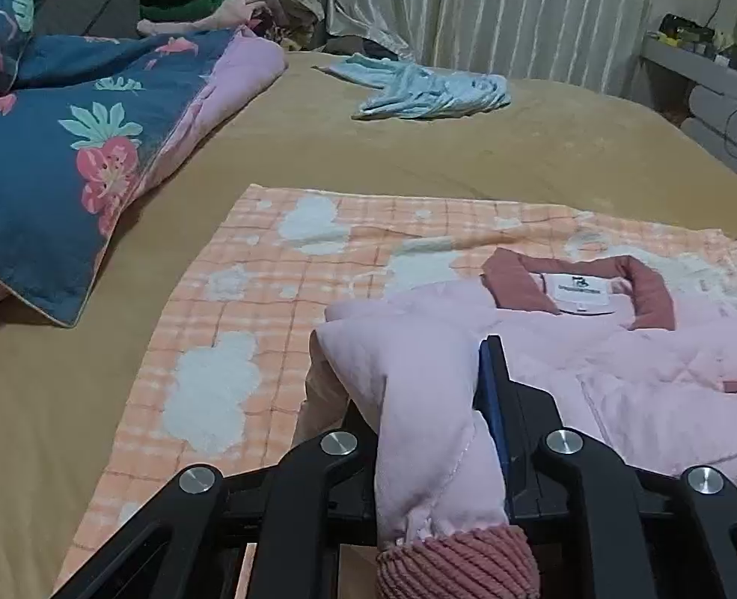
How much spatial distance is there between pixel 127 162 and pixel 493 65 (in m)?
2.466

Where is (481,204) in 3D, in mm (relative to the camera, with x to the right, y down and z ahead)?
(177, -149, 702)

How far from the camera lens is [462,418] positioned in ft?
0.266

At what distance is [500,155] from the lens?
87.9 centimetres

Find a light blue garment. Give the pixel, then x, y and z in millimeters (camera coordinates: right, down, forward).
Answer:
(426, 93), at (136, -517, 1071)

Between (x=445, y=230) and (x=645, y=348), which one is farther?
(x=445, y=230)

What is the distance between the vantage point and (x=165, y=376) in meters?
0.422

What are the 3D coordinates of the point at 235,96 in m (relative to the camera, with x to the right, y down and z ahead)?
(-0.321, -0.448, 0.956)

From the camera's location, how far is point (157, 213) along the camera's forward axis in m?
0.644

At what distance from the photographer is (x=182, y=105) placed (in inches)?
28.02

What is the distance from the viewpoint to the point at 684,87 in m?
2.021

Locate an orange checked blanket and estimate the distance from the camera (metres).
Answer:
[268,292], 0.523 metres

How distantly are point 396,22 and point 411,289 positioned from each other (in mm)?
2378

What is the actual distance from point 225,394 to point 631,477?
39.3cm

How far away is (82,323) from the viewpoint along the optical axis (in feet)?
1.532

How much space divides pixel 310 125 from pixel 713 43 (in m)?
2.692

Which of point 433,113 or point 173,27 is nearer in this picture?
point 433,113

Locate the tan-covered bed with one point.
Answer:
(37, 426)

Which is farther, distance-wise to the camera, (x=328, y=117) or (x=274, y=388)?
(x=328, y=117)

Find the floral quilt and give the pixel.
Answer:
[22, 126]

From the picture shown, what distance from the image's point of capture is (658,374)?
33.8 cm

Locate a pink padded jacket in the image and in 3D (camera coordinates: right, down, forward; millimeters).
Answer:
(636, 366), at (226, 64, 345)
